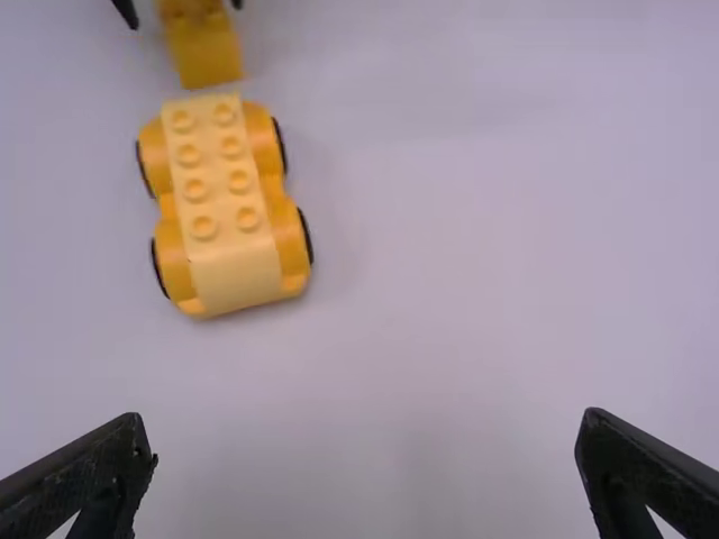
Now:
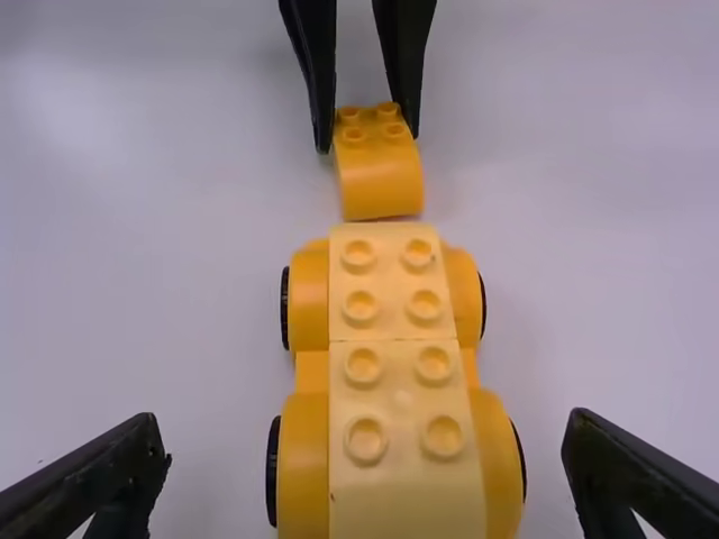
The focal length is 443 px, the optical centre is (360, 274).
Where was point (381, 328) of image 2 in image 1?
[204, 165]
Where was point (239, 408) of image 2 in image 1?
[130, 243]
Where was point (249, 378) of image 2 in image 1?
[133, 224]
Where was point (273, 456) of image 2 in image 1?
[155, 256]
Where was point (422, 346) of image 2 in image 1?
[231, 171]
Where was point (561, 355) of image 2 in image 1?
[347, 171]
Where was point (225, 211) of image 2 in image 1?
[78, 104]
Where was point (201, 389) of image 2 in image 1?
[99, 236]
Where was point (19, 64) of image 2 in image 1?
out of view
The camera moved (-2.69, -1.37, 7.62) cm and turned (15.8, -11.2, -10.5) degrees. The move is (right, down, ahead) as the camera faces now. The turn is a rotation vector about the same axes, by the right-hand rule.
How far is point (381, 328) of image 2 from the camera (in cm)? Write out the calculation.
In image 1: (204, 165)
Lens distortion: small
Without the rotation = (204, 165) rotated by (-15.8, 11.2, 10.5) degrees = (309, 274)
Disparity in x = 309 − 381 = -72 px
Pixels from centre = 309 − 360 = -51 px
Depth = (focal length × move right − pixels from centre × move ahead) / disparity = (443 × (-2.69) − (-51) × 7.62) / (-72) = (-1191.67 − (-388.62)) / (-72) = -803.05 / (-72) = 11.2 cm
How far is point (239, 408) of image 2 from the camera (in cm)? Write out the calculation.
In image 1: (130, 243)
Lens distortion: small
Without the rotation = (130, 243) rotated by (-15.8, 11.2, 10.5) degrees = (228, 332)
Disparity in y = 332 − 408 = -76 px
Pixels from centre = 332 − 274 = 58 px
Depth = (focal length × move down − pixels from centre × move ahead) / disparity = (443 × (-1.37) − 58 × 7.62) / (-76) = (-606.91 − 441.96) / (-76) = -1048.87 / (-76) = 13.8 cm
